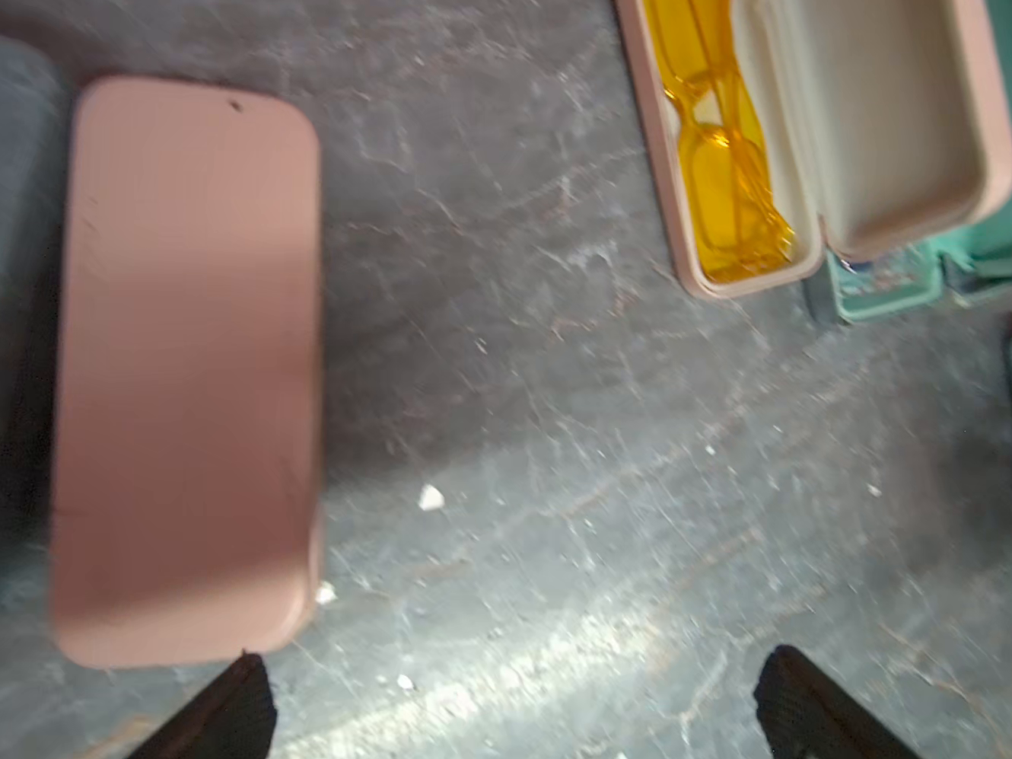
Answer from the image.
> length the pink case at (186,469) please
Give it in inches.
6.4 inches
